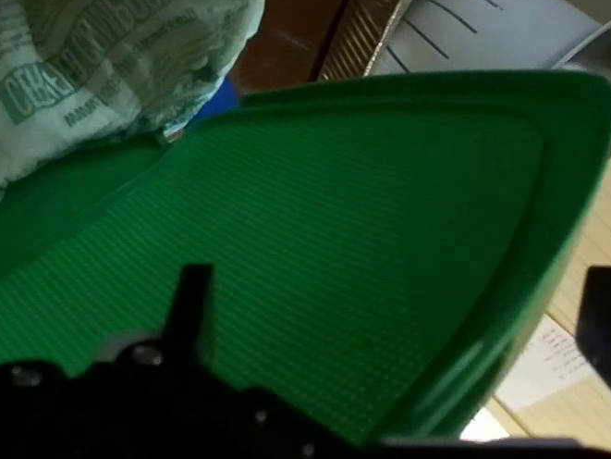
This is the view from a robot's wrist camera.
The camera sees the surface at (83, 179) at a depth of 270 millimeters.
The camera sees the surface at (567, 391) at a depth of 2361 millimeters.
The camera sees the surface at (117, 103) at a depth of 280 millimeters.
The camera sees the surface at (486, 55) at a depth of 518 millimeters.
